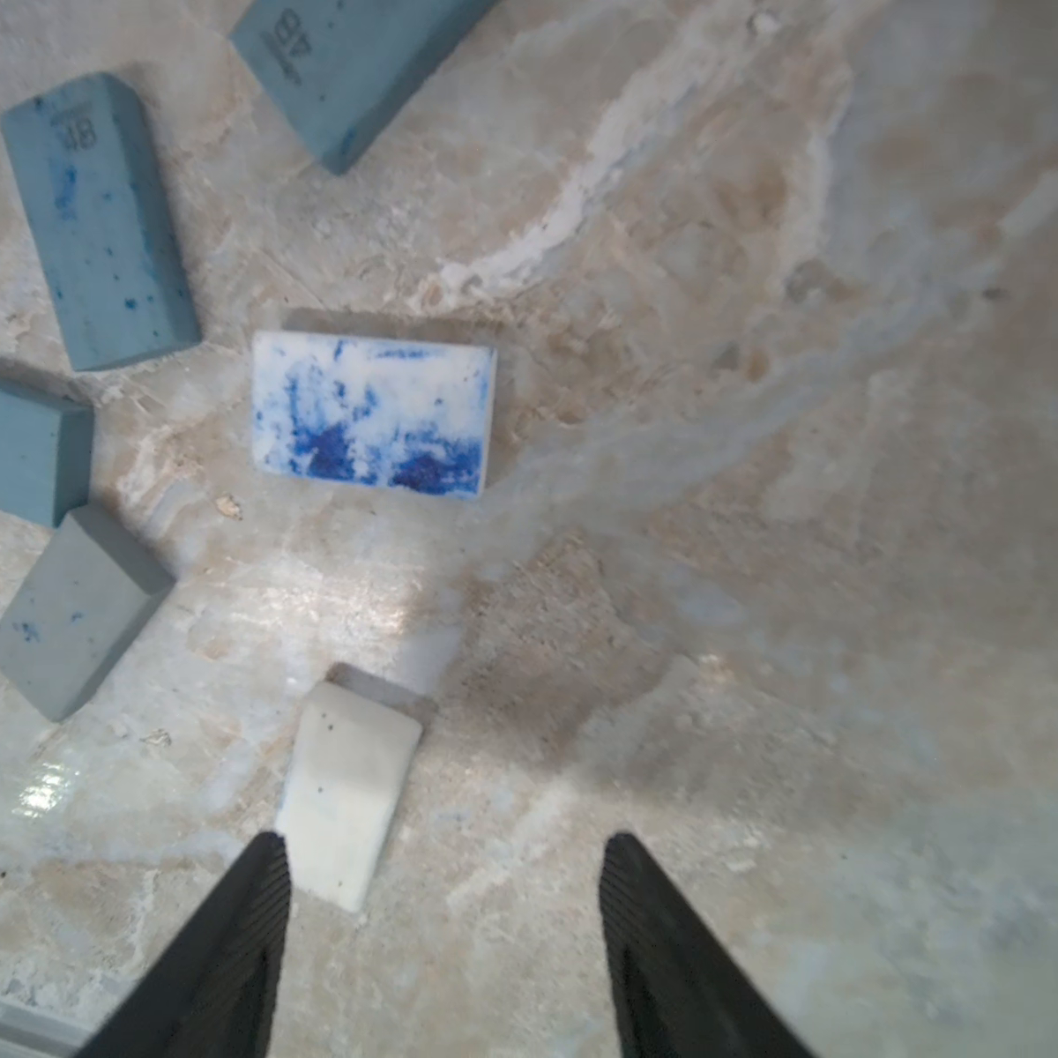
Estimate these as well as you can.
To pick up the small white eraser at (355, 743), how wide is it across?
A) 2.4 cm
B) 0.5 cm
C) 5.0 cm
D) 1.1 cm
A
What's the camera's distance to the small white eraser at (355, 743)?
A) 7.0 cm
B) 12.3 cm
B
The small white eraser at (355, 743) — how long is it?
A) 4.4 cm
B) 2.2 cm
A
